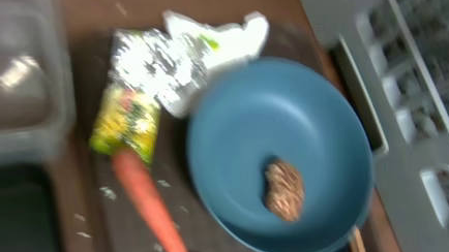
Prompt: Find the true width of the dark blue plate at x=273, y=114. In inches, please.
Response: 7.8

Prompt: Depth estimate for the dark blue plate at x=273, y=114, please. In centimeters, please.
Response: 38.3

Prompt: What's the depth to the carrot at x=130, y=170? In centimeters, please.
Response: 30.7

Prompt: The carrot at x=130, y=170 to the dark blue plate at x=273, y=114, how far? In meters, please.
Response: 0.182

